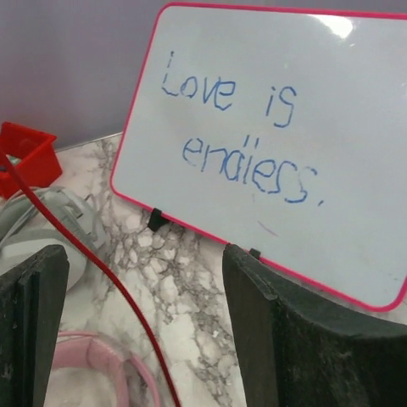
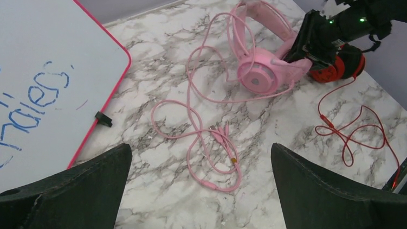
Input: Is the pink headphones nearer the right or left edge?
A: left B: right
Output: B
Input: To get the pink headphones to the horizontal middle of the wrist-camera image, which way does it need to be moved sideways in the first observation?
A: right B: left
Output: A
